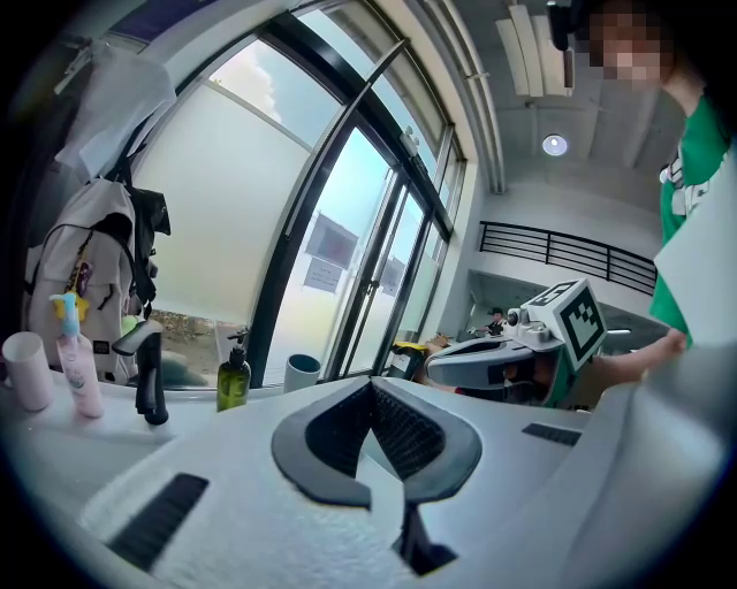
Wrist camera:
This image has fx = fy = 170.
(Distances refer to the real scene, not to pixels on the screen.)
<question>Estimate the distance that separates the spot at (314, 215) and the spot at (418, 191).</question>
<answer>147 centimeters</answer>
<question>Please determine how far apart the spot at (355, 303) and the spot at (341, 353) are.</question>
<answer>51 centimeters</answer>
<question>Estimate the distance that separates the spot at (475, 215) and the spot at (369, 362).</question>
<answer>345 centimeters</answer>
